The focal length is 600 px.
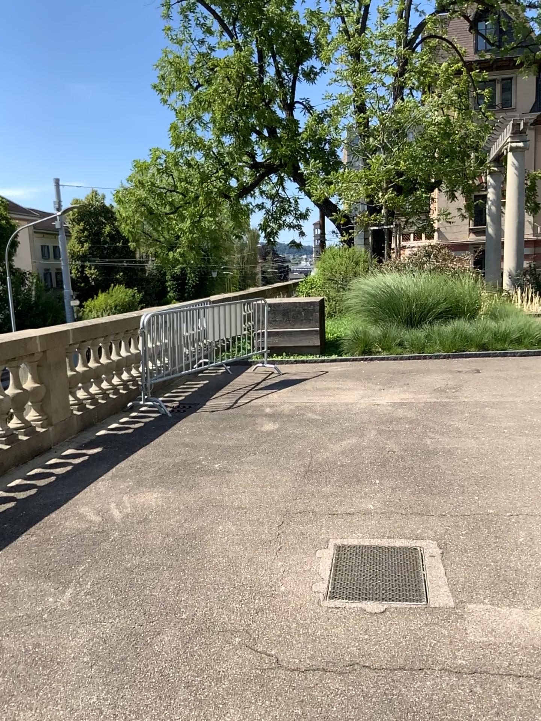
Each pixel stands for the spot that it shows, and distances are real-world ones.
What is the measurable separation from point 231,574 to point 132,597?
48 centimetres

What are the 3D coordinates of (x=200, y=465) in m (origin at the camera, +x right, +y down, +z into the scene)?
(-0.56, 0.90, 4.83)

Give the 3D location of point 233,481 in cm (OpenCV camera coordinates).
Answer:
(-26, 94, 437)

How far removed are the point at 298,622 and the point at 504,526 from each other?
54.2 inches

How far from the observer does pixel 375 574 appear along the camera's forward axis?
288 cm

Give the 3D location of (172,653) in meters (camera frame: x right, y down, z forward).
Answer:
(-0.39, 1.21, 2.41)

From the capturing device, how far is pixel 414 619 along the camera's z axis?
8.23 feet

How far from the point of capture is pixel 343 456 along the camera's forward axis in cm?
477

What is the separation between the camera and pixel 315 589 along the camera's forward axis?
2801mm

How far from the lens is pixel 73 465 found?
4.96 meters

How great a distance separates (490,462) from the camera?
4.32 meters

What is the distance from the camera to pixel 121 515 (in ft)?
12.7

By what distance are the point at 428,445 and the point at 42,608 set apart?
10.3ft

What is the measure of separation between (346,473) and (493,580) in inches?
66.1

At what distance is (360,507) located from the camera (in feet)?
12.2

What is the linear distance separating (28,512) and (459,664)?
2907 millimetres

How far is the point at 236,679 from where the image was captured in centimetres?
222
